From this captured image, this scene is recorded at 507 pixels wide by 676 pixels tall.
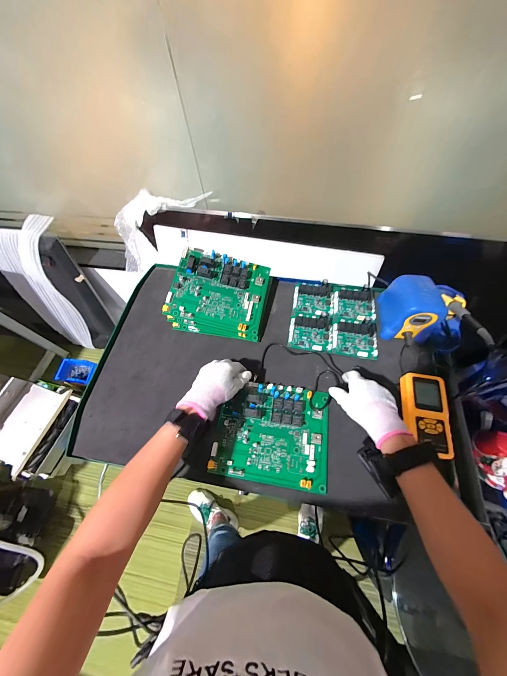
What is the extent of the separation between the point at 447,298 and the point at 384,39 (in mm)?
1577

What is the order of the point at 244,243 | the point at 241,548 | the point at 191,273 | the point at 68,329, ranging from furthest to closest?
the point at 68,329 → the point at 244,243 → the point at 191,273 → the point at 241,548

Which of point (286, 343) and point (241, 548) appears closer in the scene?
point (241, 548)

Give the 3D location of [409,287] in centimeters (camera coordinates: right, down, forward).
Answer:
(30.2, -9.8, 48.7)

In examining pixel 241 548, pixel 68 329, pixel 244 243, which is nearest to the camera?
pixel 241 548

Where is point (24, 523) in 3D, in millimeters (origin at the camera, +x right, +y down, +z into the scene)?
(-966, 784, 1057)

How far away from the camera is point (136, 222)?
3.034ft

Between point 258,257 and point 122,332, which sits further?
point 258,257

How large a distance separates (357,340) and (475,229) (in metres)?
1.015

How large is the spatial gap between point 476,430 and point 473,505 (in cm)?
36.5

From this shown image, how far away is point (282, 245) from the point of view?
881 millimetres

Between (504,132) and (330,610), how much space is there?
1513 millimetres

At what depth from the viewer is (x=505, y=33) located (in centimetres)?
101.8

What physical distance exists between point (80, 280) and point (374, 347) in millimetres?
1256

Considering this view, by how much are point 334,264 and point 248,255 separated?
0.300 m

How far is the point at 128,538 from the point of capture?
0.271 metres

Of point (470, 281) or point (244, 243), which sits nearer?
point (244, 243)

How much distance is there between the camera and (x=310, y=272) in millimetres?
901

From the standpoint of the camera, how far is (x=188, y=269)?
53.6 centimetres

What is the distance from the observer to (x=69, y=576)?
0.230 m

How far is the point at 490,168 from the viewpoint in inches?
38.96

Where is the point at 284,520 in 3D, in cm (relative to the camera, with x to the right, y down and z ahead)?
(13.1, 76.7, 105.6)

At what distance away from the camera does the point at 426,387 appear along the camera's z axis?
47.5cm
